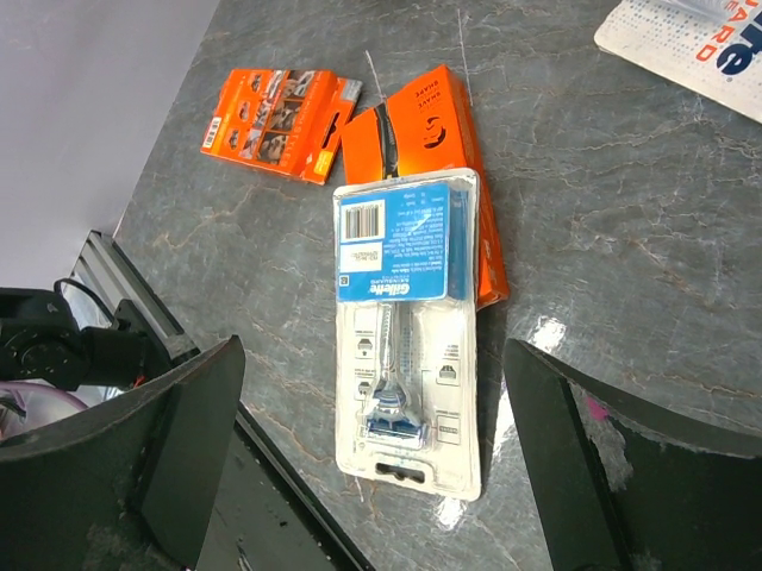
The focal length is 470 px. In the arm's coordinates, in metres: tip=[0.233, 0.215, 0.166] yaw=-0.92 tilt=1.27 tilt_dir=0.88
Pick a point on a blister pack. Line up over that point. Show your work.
Blister pack: pixel (406, 231)
Where the gripper would land: (533, 392)
Gap right in the image ≈ -0.049 m
Gap up in the image ≈ 0.095 m
Image right, in the arm's axes = (cos(yaw), sin(yaw)) = (cos(-0.92), sin(-0.92)) = (0.606, -0.796)
Image up, in the arm's axes = (-sin(yaw), cos(yaw)) = (0.796, 0.606)
Move = gap right × image right + gap up × image up = -0.049 × (0.606, -0.796) + 0.095 × (0.796, 0.606) = (0.046, 0.097) m
Goal = tip + move = (0.233, 0.215) + (0.046, 0.097) = (0.279, 0.312) m
Distance to move = √(0.046² + 0.097²) = 0.107 m
Lined up before moving (within 0.02 m)? 0.107 ≥ 0.02, so no
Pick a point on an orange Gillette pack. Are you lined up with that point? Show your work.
Orange Gillette pack: pixel (279, 119)
Where the gripper would land: (533, 392)
Gap right in the image ≈ -0.200 m
Gap up in the image ≈ 0.264 m
Image right, in the arm's axes = (cos(yaw), sin(yaw)) = (cos(-0.92), sin(-0.92)) = (0.606, -0.796)
Image up, in the arm's axes = (-sin(yaw), cos(yaw)) = (0.796, 0.606)
Move = gap right × image right + gap up × image up = -0.200 × (0.606, -0.796) + 0.264 × (0.796, 0.606) = (0.089, 0.319) m
Goal = tip + move = (0.233, 0.215) + (0.089, 0.319) = (0.322, 0.534) m
Distance to move = √(0.089² + 0.319²) = 0.331 m
Lined up (within 0.02 m)? 0.331 ≥ 0.02, so no
